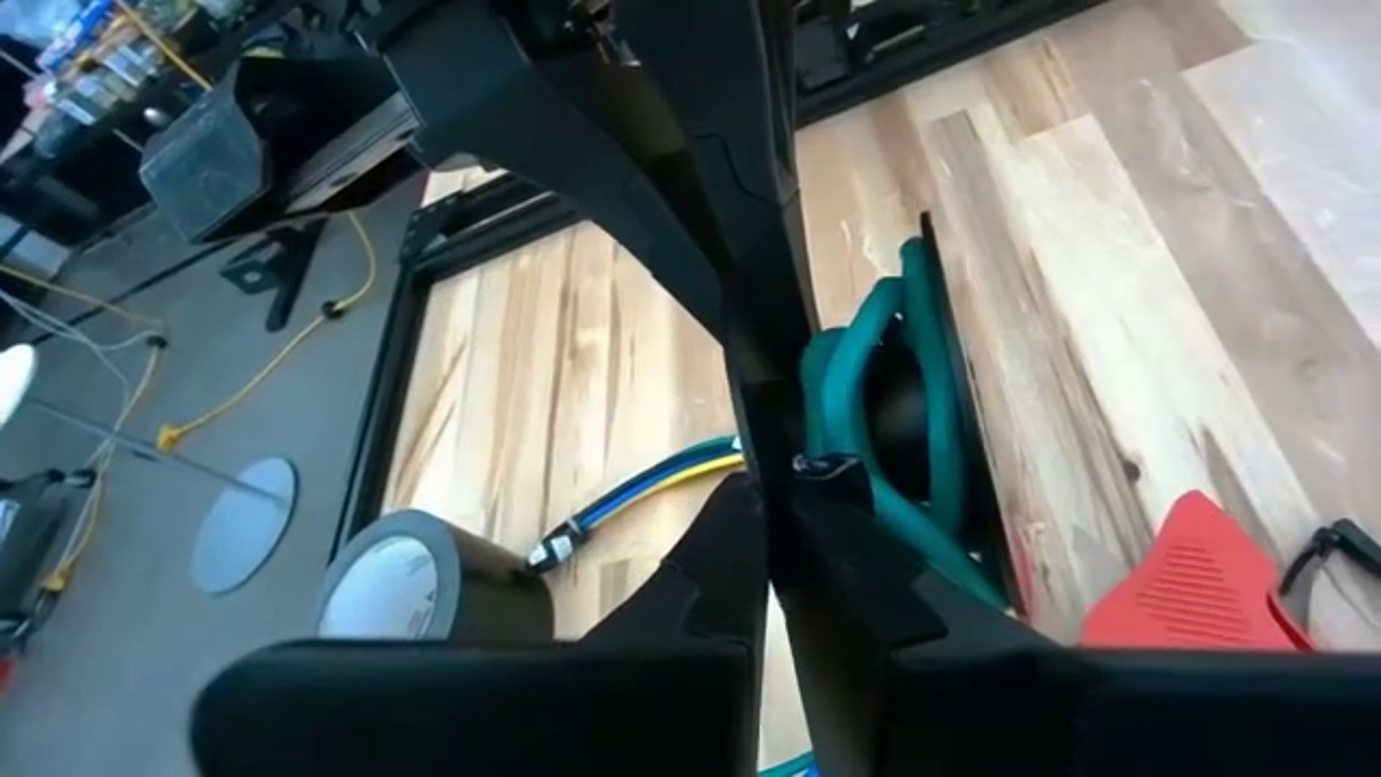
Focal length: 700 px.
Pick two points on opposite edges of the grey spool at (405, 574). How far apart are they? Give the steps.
Real size: about 11.0 cm
Endpoints: (326, 572), (537, 579)
Apparent size = sqrt((537 - 326)^2 + (579 - 572)^2) = 211 px
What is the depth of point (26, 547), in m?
2.395
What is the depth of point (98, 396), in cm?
297.8
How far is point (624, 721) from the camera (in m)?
0.035
